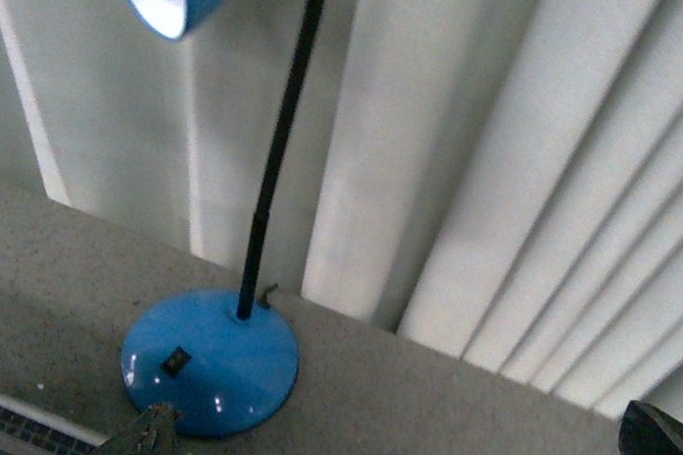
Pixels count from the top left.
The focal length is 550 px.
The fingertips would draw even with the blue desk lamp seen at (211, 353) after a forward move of 27 cm.
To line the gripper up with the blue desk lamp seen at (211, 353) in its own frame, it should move 11 cm to the left and 18 cm down.
